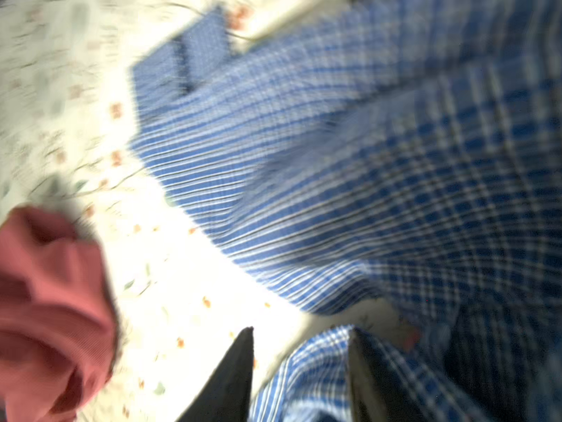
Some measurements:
I need to move sideways to line up with the cloth seen at <44, 315>, and the move is 23.0 cm left.
Measured along the approach axis, the fingertips are short of the cloth seen at <44, 315> by 9.0 cm.
